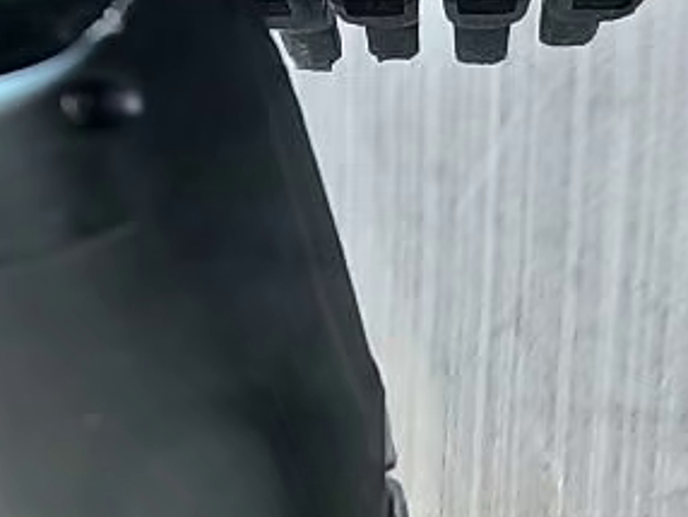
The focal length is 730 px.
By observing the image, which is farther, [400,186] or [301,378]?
[400,186]

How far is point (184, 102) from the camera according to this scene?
5.0cm

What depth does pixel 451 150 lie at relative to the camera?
0.894 metres

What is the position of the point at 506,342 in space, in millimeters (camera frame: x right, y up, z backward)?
(192, -101, -864)

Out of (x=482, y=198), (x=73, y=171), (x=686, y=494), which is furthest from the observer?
(x=482, y=198)

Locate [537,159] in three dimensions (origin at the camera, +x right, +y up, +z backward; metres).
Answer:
(0.217, 0.110, -0.798)

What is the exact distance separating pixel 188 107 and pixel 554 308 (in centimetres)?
79.6

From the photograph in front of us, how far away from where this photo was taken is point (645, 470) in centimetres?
74.2

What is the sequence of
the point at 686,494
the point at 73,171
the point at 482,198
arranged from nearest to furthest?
1. the point at 73,171
2. the point at 686,494
3. the point at 482,198

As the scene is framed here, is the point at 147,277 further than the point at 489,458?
No

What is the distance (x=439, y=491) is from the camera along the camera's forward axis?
979 mm

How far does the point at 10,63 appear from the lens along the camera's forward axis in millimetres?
57

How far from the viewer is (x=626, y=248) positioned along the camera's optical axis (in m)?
0.727

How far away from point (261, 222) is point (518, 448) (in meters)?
0.870

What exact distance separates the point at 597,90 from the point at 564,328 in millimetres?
264

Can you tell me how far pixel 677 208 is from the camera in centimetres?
67.9

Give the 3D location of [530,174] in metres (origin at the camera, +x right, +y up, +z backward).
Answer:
(0.210, 0.095, -0.806)

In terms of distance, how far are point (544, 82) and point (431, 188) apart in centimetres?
21.5

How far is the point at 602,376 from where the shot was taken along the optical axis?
2.517 feet

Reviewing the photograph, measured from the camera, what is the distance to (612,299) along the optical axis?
2.452ft

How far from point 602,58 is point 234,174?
0.749 metres

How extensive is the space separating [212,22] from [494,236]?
826 mm
